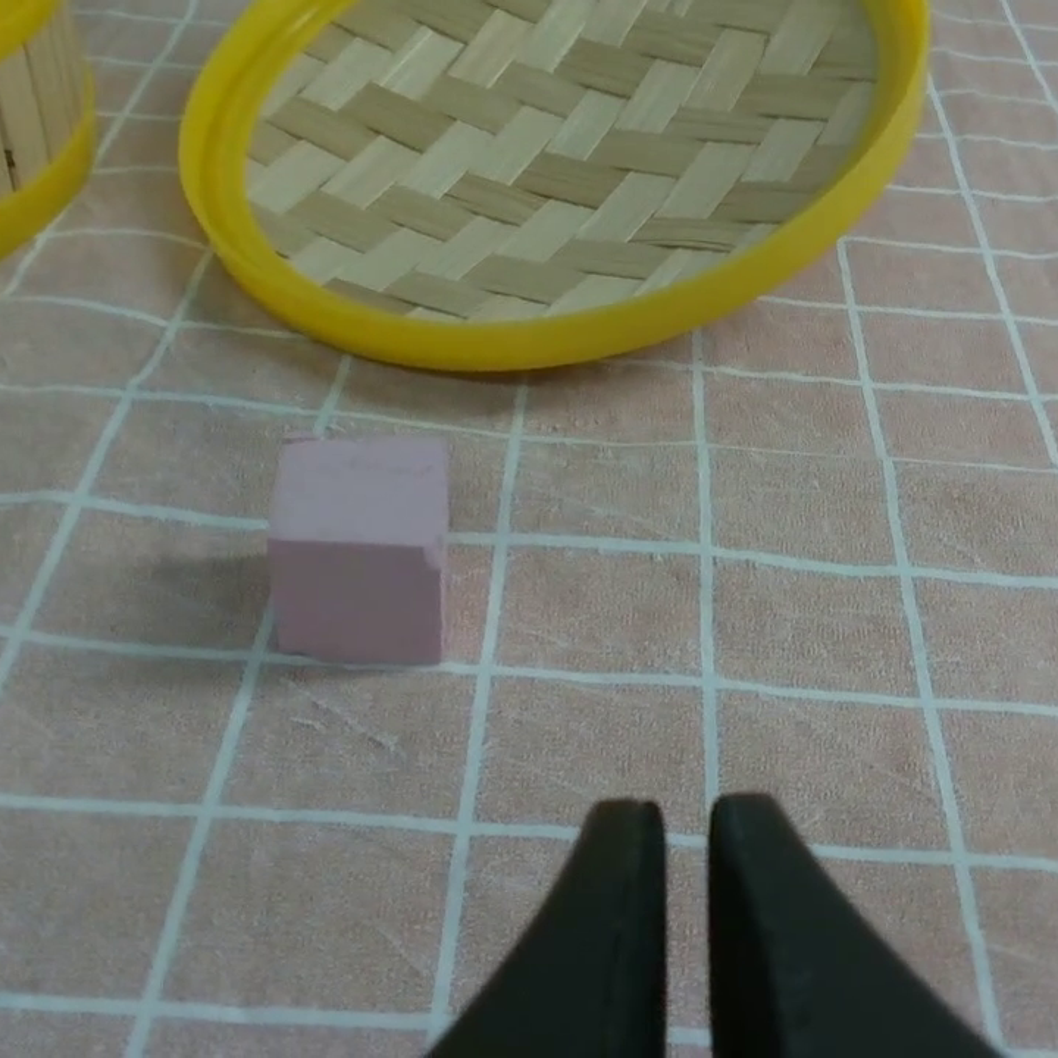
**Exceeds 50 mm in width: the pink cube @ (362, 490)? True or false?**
False

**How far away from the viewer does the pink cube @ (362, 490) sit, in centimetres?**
It's 27.1 cm away.

